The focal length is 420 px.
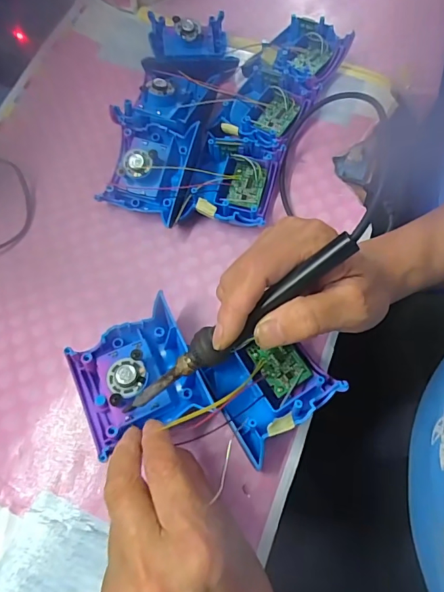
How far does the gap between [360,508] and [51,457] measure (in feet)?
0.896

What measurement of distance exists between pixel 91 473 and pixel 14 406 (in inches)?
3.20

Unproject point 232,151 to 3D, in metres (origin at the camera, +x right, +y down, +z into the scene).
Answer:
(0.010, -0.133, 0.374)

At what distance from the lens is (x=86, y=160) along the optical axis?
1.401 feet

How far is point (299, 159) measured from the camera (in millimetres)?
399

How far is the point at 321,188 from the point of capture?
38.9 cm

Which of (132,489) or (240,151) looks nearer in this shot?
(132,489)

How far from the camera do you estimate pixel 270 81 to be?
0.391 metres

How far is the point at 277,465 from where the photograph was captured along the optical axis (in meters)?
0.306

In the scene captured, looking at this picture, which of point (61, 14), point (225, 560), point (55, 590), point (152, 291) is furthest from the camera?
point (61, 14)

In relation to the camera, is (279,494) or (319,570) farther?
(319,570)

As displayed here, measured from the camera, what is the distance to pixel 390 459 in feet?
1.344

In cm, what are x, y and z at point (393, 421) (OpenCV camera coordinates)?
(16.6, 12.0, 41.5)

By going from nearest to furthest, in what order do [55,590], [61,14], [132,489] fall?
[132,489]
[55,590]
[61,14]

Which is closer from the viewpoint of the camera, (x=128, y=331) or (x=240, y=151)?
(x=128, y=331)

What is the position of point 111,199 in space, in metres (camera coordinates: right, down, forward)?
(-0.102, -0.090, 0.388)

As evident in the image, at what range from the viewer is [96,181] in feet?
1.361

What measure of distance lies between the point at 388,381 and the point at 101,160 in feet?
1.185

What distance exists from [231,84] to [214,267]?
21.3 cm

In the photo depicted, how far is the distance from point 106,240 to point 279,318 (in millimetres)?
214

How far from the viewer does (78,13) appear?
0.463 m

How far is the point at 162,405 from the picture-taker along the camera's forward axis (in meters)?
0.303

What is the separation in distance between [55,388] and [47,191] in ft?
0.649
